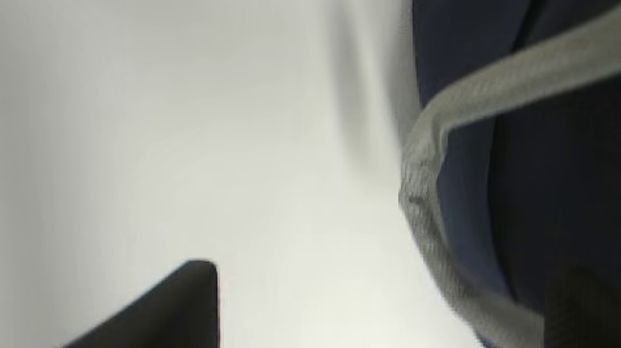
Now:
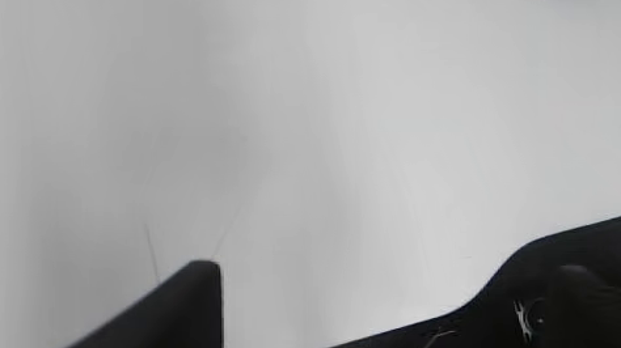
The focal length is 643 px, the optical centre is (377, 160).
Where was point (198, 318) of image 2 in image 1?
on the gripper
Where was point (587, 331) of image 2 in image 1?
on the gripper
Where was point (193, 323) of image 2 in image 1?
on the gripper
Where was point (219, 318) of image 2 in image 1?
on the gripper
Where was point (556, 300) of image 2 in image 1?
on the gripper
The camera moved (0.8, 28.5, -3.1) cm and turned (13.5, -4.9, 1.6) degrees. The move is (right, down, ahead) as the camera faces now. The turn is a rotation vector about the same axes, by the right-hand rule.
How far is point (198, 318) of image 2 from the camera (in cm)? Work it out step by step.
In image 1: it moves with the camera, so can't triangulate
Depth ≈ 10.7 cm
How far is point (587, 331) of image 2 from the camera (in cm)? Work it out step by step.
In image 1: it moves with the camera, so can't triangulate
Depth ≈ 10.1 cm
